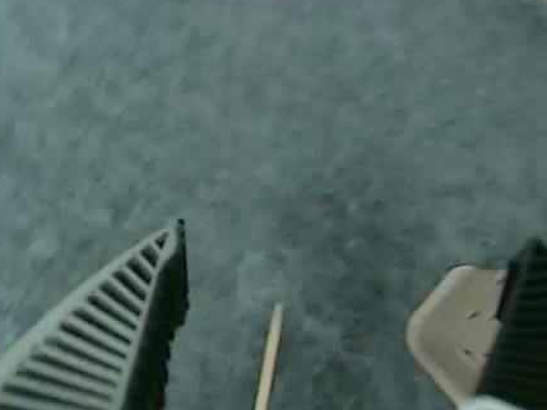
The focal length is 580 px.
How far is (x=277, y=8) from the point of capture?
13.74 inches

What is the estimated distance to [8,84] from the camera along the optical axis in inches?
11.12

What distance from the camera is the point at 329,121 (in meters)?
0.352

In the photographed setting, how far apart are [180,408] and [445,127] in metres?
0.239

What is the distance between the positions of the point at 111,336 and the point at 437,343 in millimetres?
268

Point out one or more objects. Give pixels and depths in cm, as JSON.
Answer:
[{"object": "basket", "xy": [454, 338], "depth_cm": 31.7}, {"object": "chopstick", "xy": [267, 385], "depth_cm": 30.7}]

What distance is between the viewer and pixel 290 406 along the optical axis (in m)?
0.315

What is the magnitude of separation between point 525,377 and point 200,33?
0.276 metres

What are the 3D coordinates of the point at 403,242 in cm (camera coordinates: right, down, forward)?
(7.9, 2.2, 36.0)

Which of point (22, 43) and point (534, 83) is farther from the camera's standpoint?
point (534, 83)

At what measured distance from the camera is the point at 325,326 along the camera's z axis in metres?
0.329

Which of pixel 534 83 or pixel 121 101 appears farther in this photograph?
pixel 534 83

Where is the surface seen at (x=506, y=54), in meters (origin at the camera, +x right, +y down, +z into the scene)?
(0.165, -0.107, 0.416)

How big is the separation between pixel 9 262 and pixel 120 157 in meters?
0.074

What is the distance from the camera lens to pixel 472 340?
30.4 centimetres

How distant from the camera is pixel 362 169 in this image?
0.356 metres

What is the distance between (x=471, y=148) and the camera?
39.3 centimetres
